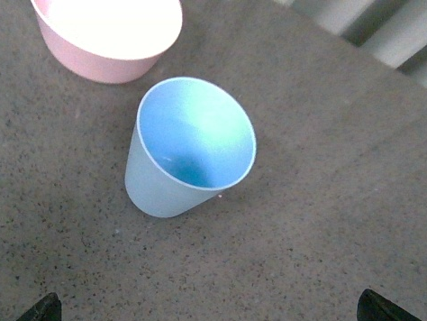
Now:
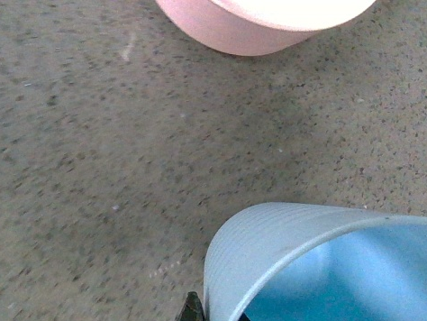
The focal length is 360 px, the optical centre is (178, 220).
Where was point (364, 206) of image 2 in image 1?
hidden
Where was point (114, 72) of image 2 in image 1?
[43, 103]
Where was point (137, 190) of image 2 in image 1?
[71, 165]
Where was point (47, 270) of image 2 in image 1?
[24, 217]
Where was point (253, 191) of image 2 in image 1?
hidden
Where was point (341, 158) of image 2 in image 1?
hidden
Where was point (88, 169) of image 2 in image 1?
[38, 157]
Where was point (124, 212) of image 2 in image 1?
[66, 178]
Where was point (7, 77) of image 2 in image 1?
out of view
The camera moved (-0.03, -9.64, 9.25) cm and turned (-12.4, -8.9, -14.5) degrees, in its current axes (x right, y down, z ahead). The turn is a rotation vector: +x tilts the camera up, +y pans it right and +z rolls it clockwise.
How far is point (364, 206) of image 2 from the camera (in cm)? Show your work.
In image 1: hidden, so can't triangulate
Estimated depth ≈ 19.1 cm
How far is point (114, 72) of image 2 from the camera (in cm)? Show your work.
In image 1: (43, 103)
Lens distortion: small
Corrected for the turn = (43, 103) rotated by (12.4, 8.9, 14.5) degrees = (138, -10)
Shift in y = -10 - 72 = -82 px
Pixels from centre = -10 - 220 = -230 px
Depth = (focal length × move down - pixels from centre × move ahead) / shift = (360 × (-9.64) - (-230) × 9.25) / (-82) = (-3470.4 - (-2127.5)) / (-82) = -1342.9 / (-82) = 16.4 cm
